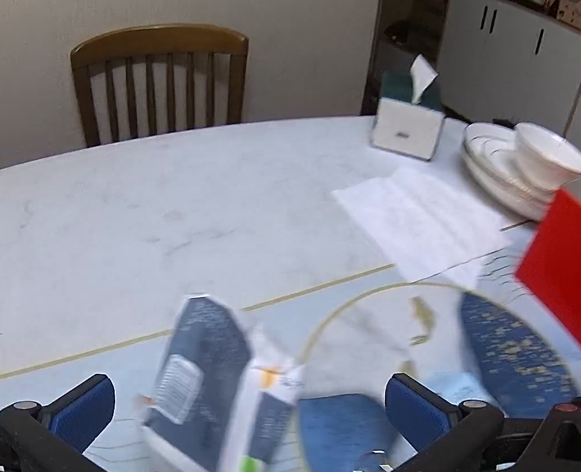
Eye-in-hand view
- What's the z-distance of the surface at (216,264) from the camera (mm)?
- 348 mm
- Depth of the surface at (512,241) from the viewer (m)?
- 0.435 m
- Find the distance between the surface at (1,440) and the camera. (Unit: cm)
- 7.0 cm
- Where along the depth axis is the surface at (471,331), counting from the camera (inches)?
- 12.8 in
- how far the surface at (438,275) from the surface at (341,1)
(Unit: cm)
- 110.3 cm
